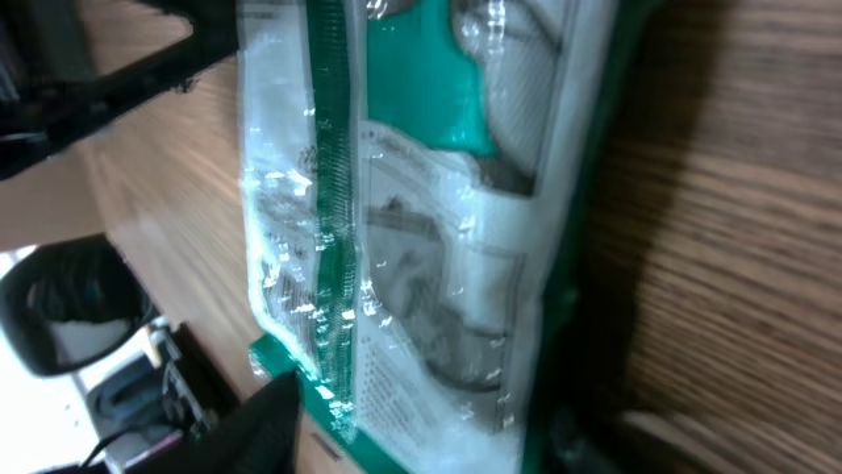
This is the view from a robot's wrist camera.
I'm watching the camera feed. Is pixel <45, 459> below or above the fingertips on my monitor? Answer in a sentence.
Pixel <45, 459> appears below the fingertips in the 2D image.

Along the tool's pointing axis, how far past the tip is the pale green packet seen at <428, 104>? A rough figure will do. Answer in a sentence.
Ignoring sideways offset, the pale green packet seen at <428, 104> is ahead of the fingertips along the gripper's pointing direction by 12 mm.

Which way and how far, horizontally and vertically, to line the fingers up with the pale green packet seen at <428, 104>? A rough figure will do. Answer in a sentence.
Getting the TCP in line with the pale green packet seen at <428, 104> takes 2 mm right and 60 mm up.

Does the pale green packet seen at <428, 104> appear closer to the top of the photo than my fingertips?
Yes.

